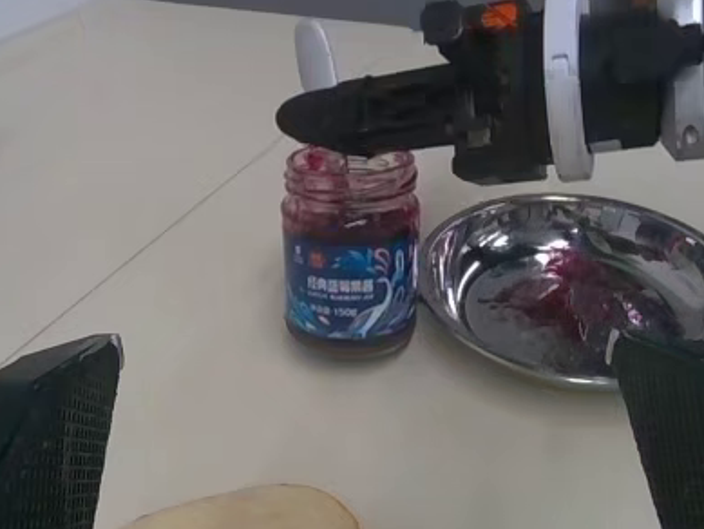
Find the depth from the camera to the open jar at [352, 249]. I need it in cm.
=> Close to 27.7 cm.
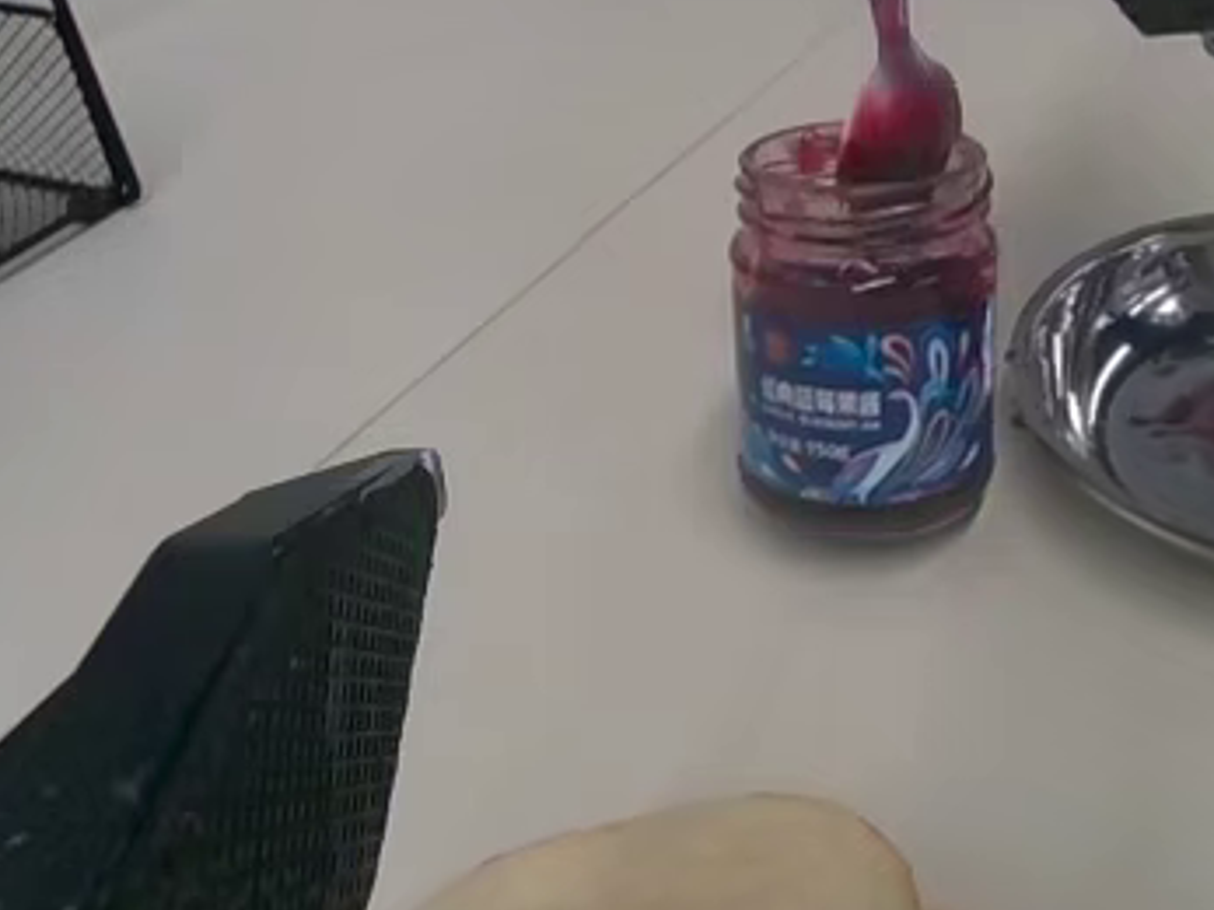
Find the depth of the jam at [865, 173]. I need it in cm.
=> Close to 28.0 cm.
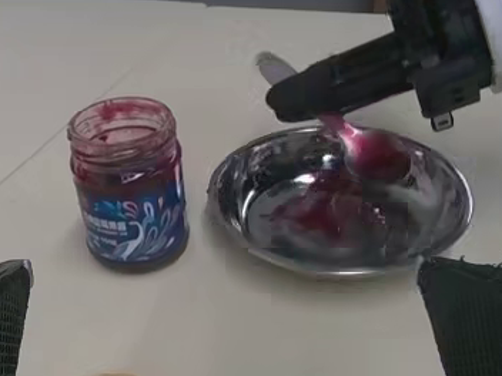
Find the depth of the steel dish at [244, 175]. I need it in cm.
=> Close to 34.1 cm.
